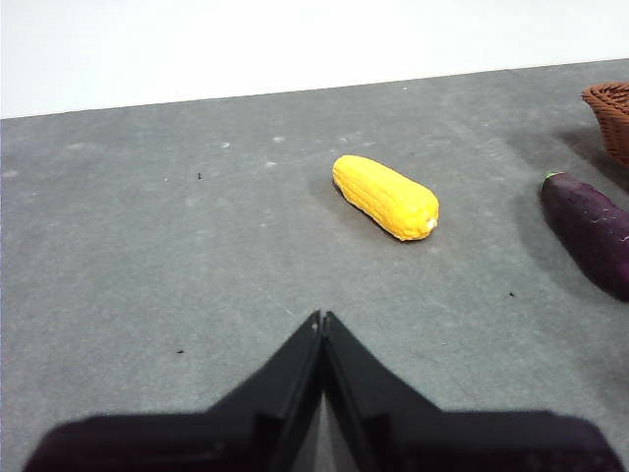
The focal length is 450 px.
closer to the fingers: the basket at (611, 112) or the eggplant at (590, 228) eggplant
